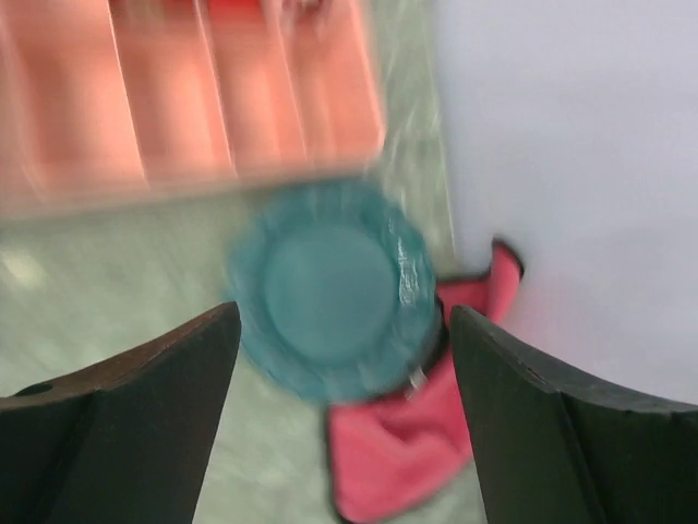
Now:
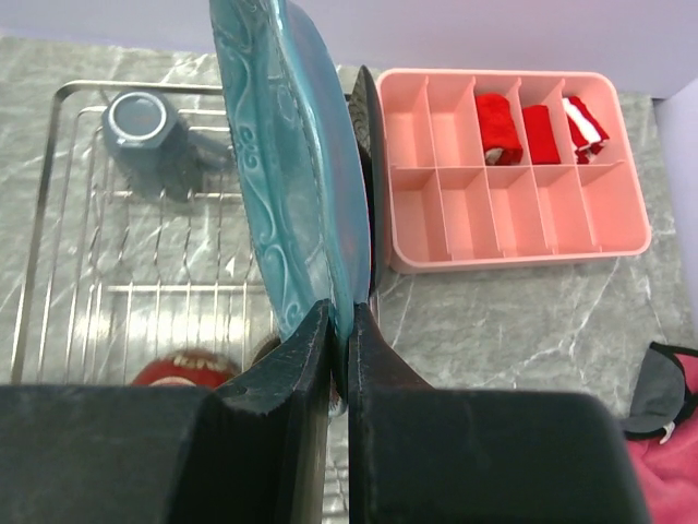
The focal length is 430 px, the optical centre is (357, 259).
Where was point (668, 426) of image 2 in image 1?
[414, 376]
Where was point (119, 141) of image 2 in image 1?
out of view
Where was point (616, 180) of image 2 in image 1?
[342, 59]
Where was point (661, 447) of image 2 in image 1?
[406, 403]
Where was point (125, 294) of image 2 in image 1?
out of view
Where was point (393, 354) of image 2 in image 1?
on the gripper
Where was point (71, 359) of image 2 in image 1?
out of view
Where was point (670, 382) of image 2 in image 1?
[422, 320]
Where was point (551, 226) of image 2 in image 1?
[269, 127]
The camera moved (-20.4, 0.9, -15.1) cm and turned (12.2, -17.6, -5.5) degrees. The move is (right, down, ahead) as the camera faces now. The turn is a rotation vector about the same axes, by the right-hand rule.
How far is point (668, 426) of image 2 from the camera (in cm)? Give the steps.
Same point in image 1: (414, 376)
Lens distortion: small
With the camera's turn undone = (414, 376) rotated by (-12.2, 17.6, 5.5) degrees = (553, 513)
Disparity in x = 553 - 668 = -115 px
Pixels from centre = 553 - 357 = 196 px
Depth = (focal length × move right - pixels from centre × move ahead) / disparity = (430 × (-20.4) - 196 × (-15.1)) / (-115) = (-8772 - (-2959.6)) / (-115) = -5812.4 / (-115) = 50.5 cm
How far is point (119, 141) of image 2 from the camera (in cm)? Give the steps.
Same point in image 1: out of view, so can't triangulate
Estimated depth ≈ 38.1 cm
